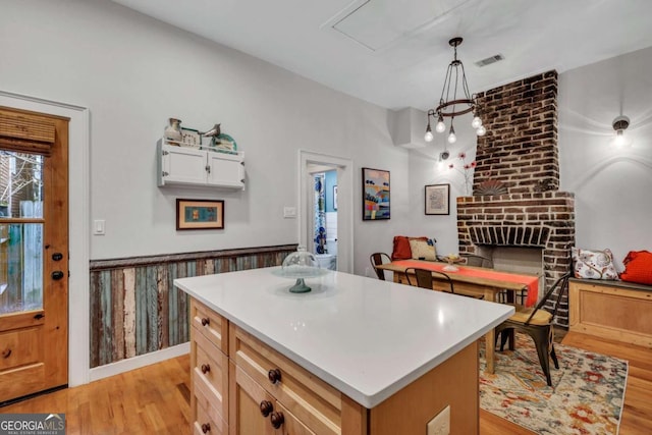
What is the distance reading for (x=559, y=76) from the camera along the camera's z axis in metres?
3.72

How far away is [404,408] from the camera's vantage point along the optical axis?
78cm

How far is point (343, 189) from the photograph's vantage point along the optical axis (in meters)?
4.36

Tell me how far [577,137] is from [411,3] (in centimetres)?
269

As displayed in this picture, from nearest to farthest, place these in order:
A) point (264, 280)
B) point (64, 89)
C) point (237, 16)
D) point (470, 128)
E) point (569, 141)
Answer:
point (264, 280)
point (64, 89)
point (237, 16)
point (569, 141)
point (470, 128)

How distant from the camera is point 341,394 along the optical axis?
730mm

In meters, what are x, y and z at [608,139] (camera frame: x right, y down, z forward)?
(3.16, -0.88, 3.42)

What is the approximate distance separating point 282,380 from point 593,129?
14.3 feet

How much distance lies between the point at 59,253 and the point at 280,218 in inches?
76.5

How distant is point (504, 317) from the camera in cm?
118

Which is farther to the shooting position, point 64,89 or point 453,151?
point 453,151

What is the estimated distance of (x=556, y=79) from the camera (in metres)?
3.71

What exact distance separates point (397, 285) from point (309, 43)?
2.59 m

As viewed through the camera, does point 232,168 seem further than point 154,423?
Yes

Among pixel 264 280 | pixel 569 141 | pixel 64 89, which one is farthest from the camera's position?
pixel 569 141

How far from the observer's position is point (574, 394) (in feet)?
6.97

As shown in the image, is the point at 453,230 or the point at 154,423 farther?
the point at 453,230

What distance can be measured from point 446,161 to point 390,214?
3.90 feet

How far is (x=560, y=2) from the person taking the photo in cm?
244

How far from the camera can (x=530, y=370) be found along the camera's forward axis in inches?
96.7

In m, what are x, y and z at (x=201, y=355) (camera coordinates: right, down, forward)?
(-0.64, 0.70, 1.56)

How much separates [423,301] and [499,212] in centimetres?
318

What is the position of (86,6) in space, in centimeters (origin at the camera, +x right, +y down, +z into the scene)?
(-183, -161, 234)
